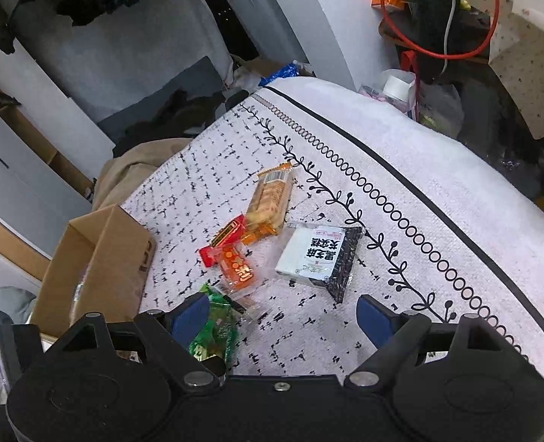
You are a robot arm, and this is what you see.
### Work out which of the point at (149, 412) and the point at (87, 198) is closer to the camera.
The point at (149, 412)

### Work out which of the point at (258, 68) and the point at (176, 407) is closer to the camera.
The point at (176, 407)

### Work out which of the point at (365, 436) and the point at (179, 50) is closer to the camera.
The point at (365, 436)

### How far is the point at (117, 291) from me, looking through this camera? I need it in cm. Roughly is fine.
31cm

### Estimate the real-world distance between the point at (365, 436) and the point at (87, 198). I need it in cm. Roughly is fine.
206cm

